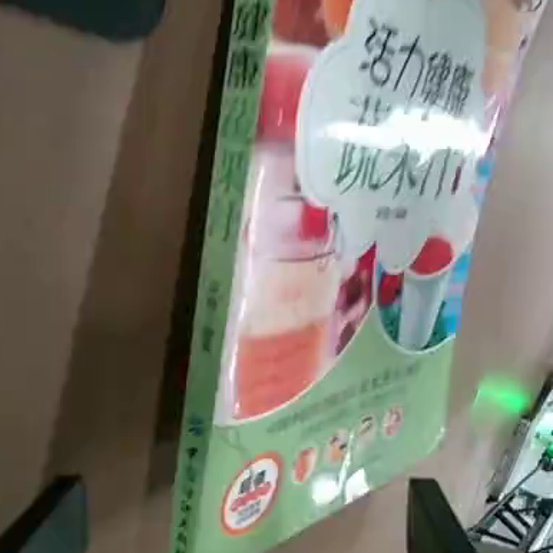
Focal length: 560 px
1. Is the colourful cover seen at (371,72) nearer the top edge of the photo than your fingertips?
Yes.
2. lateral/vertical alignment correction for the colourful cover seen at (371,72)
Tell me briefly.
About 1.4 inches right and 4.7 inches up.
